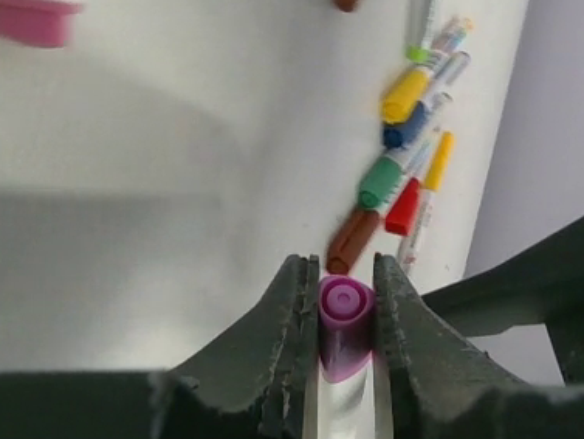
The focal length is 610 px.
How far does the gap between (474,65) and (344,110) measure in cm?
27.9

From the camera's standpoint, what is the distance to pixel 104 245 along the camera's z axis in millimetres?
127

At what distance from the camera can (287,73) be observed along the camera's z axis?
18.1 cm

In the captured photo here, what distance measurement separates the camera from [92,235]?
123 millimetres

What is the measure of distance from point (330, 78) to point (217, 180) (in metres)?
0.072

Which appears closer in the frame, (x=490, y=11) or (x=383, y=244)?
(x=383, y=244)

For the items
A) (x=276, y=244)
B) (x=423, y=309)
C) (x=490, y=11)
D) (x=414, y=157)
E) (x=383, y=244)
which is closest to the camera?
(x=423, y=309)

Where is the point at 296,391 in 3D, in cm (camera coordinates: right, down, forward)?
(0.1, 2.1, 7.4)

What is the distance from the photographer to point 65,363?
125 millimetres

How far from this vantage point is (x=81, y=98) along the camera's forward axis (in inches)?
4.37

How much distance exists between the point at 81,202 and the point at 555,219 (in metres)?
0.695

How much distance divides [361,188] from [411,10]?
0.287 feet

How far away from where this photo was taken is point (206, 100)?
146 millimetres

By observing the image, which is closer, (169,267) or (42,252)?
(42,252)

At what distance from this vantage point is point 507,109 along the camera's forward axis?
73.6 centimetres

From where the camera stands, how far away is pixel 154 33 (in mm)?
124

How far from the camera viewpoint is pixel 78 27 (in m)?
0.106

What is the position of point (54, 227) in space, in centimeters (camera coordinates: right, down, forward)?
(-4.2, 0.1, 11.3)

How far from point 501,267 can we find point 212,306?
82 millimetres

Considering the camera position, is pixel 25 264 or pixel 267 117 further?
pixel 267 117

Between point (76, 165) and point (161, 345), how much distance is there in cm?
5.8

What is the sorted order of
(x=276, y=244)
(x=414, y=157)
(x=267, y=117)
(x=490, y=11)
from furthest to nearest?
1. (x=490, y=11)
2. (x=414, y=157)
3. (x=276, y=244)
4. (x=267, y=117)

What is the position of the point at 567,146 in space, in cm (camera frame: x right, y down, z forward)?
(33.6, -8.9, 70.8)
